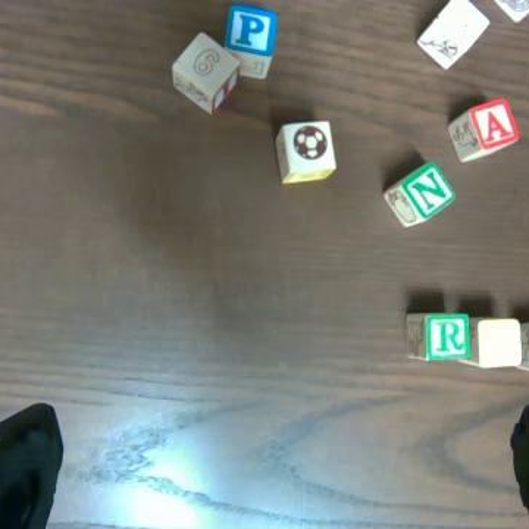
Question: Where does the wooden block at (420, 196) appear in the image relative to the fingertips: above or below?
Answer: above

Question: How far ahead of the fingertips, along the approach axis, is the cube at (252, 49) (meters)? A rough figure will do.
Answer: 0.25 m

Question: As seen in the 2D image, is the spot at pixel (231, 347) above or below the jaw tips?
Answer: above

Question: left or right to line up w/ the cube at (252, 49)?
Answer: left

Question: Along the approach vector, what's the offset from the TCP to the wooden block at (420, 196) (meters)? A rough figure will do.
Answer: 0.22 m

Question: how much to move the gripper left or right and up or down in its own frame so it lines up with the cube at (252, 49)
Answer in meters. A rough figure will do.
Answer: left: 0.02 m; up: 0.06 m

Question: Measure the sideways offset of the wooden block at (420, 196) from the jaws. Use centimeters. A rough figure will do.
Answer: right: 9 cm

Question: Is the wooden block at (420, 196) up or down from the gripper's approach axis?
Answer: down

